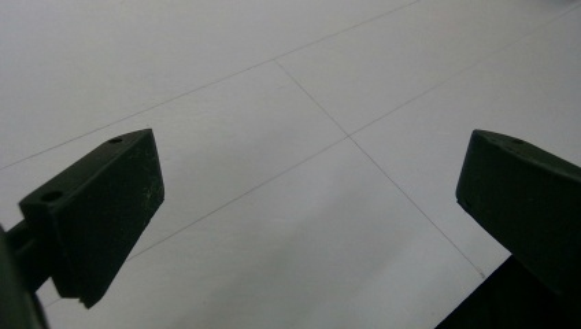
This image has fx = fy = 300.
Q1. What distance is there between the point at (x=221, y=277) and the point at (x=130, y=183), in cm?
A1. Roughly 8.8 cm in a straight line.

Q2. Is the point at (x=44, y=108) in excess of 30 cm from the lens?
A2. No.

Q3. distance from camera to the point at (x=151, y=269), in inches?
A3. About 5.8 in.

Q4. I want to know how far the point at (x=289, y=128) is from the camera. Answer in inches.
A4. Its depth is about 7.9 in.

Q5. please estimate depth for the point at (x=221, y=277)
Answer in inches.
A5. Maybe 5.8 in.

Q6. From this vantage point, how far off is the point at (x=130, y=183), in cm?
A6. Estimated at 7.5 cm.

